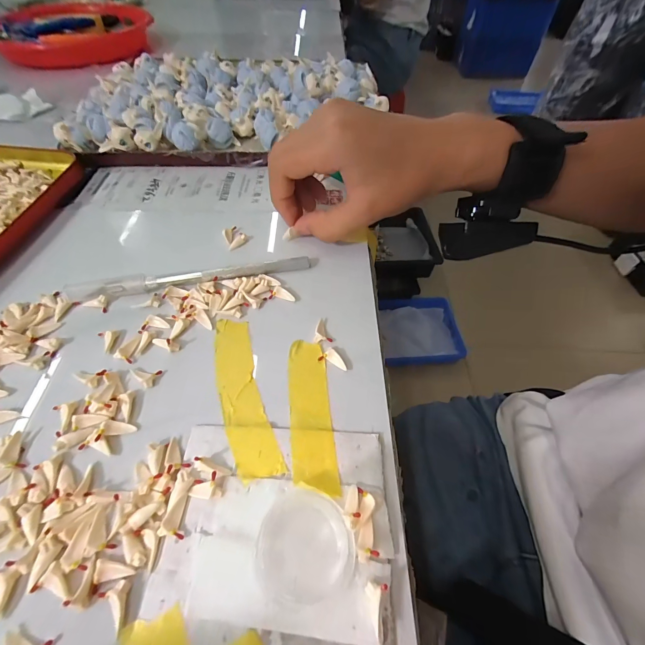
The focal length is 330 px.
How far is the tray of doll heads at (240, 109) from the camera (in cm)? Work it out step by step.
Opposite edges: (76, 105), (387, 103)
Actual span: about 32.3 cm
Apparent span = sqrt((387 - 76)^2 + (105 - 103)^2) = 311 px
Distance from the camera = focal length * actual span / apparent span = 330 * 32.3 / 311 = 34.3 cm
